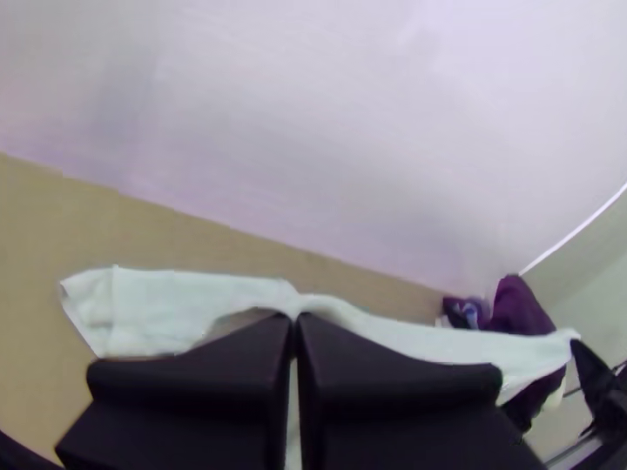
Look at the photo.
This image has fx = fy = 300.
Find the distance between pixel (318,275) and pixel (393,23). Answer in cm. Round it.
Roughly 40 centimeters.
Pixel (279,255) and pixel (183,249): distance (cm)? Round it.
Roughly 15 centimeters.
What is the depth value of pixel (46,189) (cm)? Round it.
Roughly 27 centimeters.
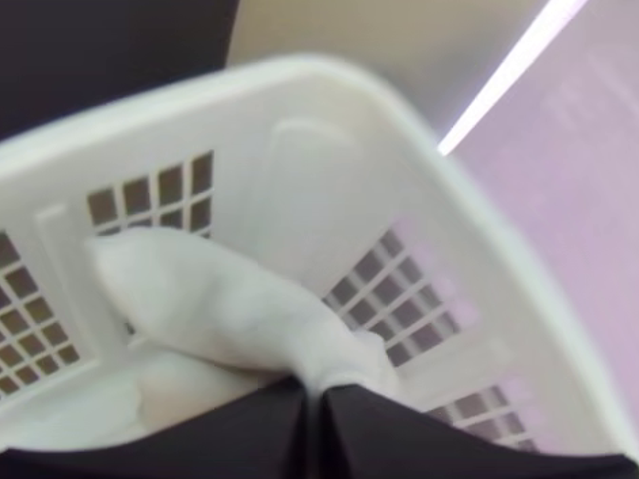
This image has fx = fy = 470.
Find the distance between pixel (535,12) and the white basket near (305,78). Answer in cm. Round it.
Roughly 31 centimeters.
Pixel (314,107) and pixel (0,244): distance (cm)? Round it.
Roughly 20 centimeters.
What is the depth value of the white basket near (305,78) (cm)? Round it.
Roughly 27 centimeters.
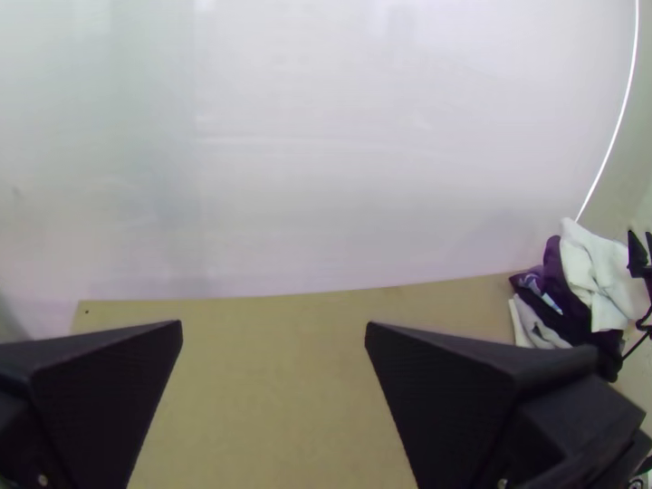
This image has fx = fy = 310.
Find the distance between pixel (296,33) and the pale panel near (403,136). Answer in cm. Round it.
Roughly 26 centimeters.
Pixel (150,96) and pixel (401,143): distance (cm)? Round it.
Roughly 44 centimeters.
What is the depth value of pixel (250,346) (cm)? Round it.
Roughly 46 centimeters.
